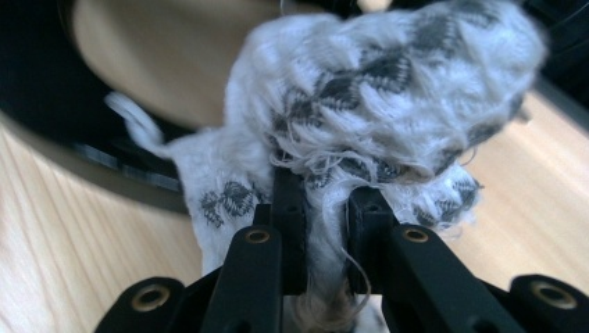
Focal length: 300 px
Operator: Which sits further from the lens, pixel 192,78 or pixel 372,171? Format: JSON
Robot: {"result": "pixel 192,78"}
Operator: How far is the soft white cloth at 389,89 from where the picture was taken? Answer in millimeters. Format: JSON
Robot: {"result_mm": 83}
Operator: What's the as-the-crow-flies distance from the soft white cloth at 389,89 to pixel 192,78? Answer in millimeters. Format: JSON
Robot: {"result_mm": 137}
